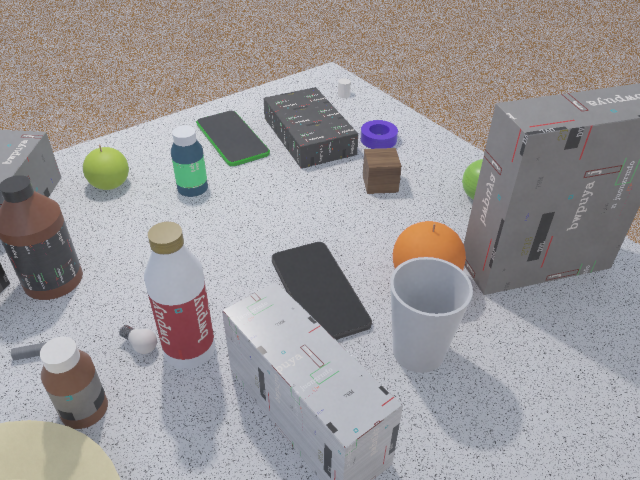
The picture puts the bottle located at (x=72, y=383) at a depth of 0.527 meters.
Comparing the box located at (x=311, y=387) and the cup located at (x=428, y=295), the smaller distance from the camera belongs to the box.
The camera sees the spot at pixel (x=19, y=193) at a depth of 0.613 meters.
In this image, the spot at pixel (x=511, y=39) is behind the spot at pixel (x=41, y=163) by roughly 2.016 meters.
